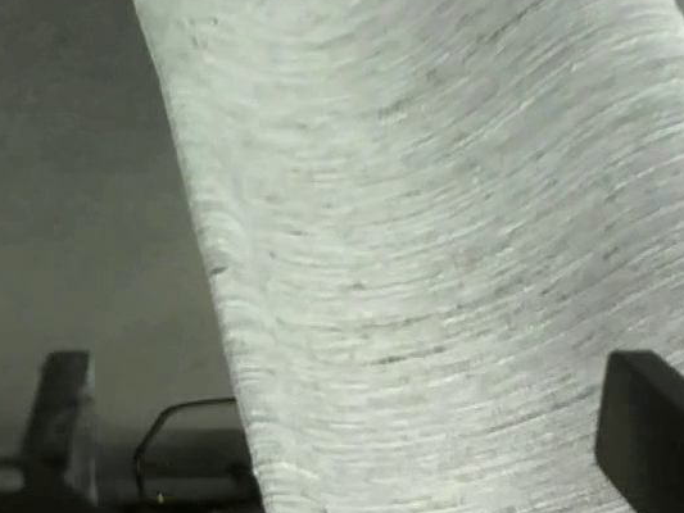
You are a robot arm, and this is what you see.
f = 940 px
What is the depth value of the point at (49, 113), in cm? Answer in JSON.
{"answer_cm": 202.3}
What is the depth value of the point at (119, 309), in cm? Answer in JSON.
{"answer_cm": 281.6}
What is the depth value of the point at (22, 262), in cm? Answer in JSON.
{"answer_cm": 250.0}
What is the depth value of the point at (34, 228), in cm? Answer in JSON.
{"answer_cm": 237.3}
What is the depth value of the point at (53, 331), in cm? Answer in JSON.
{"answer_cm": 284.9}
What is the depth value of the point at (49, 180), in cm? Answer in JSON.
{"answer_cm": 222.3}
